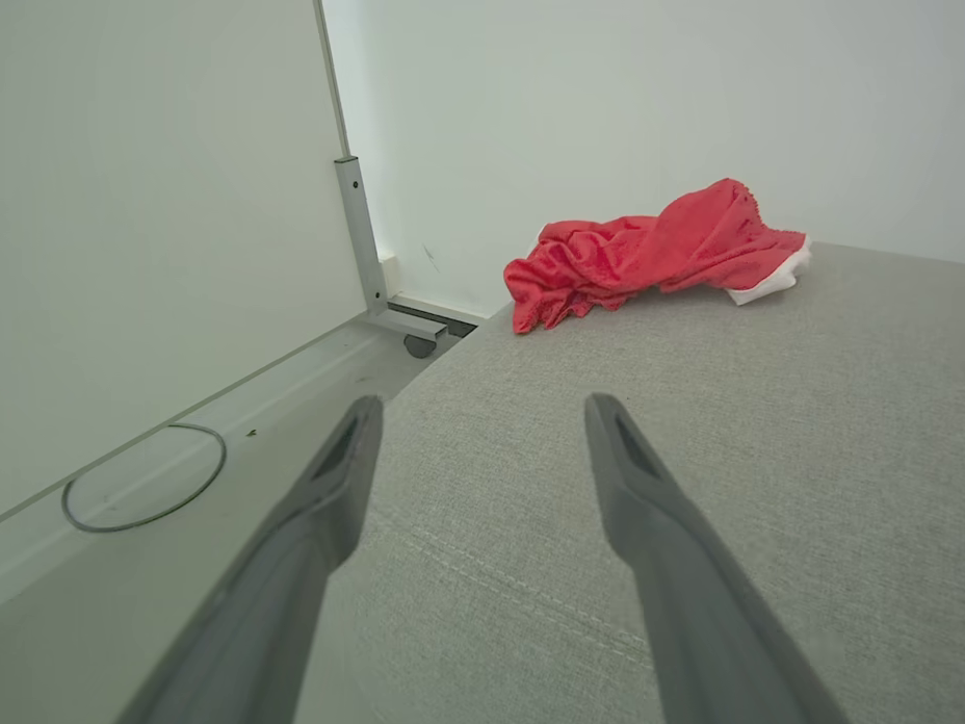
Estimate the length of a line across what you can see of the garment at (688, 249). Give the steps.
Physical size ≈ 24.0 cm
Edge pixels: (506, 282), (791, 231)
Apparent size = √((791 − 506)² + (282 − 231)²) = 290 px
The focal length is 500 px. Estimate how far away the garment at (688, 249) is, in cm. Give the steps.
Depth = focal length × physical size / apparent size = 500 × 24.0 / 290 = 41.4 cm
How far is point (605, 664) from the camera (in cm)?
21.0
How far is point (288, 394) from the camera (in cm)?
95.5
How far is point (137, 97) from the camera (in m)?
0.622
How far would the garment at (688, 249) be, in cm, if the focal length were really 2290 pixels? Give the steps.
Depth = focal length × physical size / apparent size = 2290 × 24.0 / 290 = 189.5 cm
